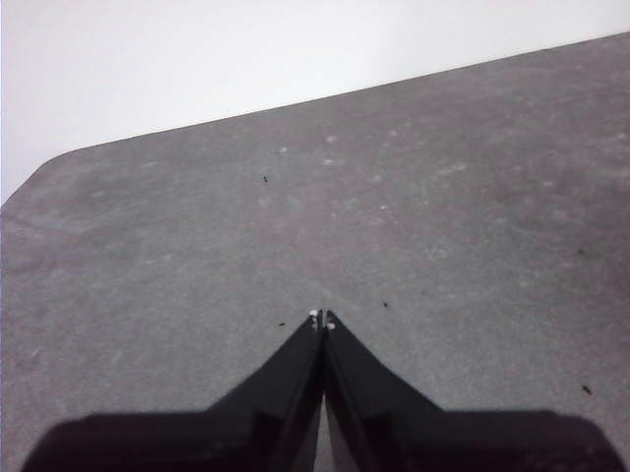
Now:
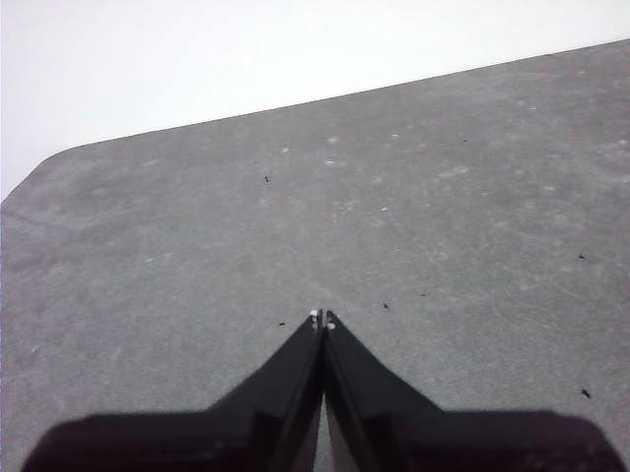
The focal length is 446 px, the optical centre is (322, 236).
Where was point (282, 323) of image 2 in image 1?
[281, 323]
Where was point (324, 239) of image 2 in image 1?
[323, 238]
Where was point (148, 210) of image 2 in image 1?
[147, 213]
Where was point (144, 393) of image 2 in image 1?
[145, 396]
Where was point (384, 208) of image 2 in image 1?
[383, 207]
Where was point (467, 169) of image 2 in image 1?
[465, 166]
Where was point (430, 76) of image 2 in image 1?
[428, 73]
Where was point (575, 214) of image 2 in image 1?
[574, 210]
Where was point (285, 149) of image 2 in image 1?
[284, 149]
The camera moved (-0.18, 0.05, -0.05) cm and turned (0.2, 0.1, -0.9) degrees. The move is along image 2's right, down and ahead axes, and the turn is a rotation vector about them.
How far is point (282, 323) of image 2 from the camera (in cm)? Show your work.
In image 1: (281, 323)
Lens distortion: small
With the camera's turn undone = (281, 323) rotated by (-0.2, -0.1, 0.9) degrees = (279, 324)
Parallax in x = 279 - 282 = -3 px, too small to triangulate
Estimated depth ~ 31.5 cm
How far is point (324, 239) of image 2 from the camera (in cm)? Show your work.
In image 1: (323, 238)
Lens distortion: small
With the camera's turn undone = (323, 238) rotated by (-0.2, -0.1, 0.9) degrees = (322, 240)
Parallax in x = 322 - 324 = -2 px, too small to triangulate
Estimated depth ~ 39.6 cm
